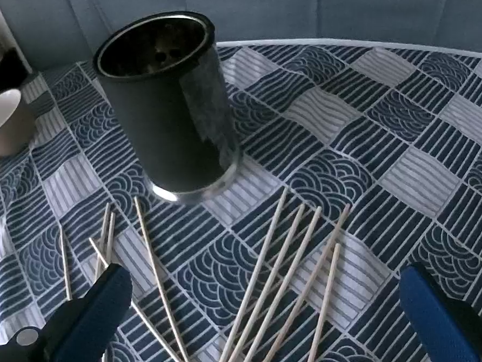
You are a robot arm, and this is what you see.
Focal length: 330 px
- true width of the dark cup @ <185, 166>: 10 centimeters
